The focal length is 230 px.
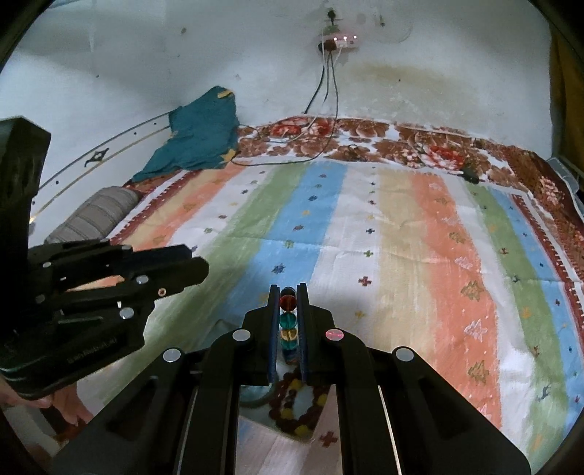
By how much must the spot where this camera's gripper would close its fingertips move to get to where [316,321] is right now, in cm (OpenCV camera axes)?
(1.0, -0.1, -3.7)

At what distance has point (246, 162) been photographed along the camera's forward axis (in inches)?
30.65

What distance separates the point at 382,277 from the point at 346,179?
347 mm

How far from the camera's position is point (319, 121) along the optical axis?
91.4 centimetres

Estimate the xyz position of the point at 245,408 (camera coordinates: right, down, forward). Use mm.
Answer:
(-53, 196, 202)

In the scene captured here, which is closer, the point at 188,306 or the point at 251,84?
the point at 188,306

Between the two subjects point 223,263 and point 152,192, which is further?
point 152,192

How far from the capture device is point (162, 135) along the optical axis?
1.013 meters

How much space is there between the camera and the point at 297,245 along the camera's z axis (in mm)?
413

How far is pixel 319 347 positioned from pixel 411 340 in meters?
0.241

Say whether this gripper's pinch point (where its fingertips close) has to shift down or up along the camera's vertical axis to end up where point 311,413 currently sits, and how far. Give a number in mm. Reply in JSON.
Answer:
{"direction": "down", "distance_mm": 155}

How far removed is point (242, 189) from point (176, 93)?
1033mm

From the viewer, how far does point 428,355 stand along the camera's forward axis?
0.221m

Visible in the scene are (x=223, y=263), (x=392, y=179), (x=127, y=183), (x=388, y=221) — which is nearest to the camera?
(x=223, y=263)

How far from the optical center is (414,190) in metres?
0.522

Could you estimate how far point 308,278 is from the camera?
0.350 metres

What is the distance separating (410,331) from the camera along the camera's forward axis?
0.252 m

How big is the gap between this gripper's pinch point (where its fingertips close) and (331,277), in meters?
0.225

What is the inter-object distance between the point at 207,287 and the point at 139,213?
0.462 meters

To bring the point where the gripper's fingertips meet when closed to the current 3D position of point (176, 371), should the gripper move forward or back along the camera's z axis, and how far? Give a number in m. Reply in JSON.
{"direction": "back", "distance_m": 0.073}

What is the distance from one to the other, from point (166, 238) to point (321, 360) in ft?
1.667

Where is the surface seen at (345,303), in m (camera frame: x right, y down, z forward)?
(0.077, 0.091, 0.305)

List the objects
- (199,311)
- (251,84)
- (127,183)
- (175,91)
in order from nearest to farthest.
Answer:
(199,311) < (127,183) < (251,84) < (175,91)

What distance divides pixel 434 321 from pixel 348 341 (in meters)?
0.267

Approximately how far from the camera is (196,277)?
5.20 inches

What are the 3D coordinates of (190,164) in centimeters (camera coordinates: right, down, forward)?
(-41.2, -30.4, 81.3)

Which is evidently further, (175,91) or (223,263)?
(175,91)
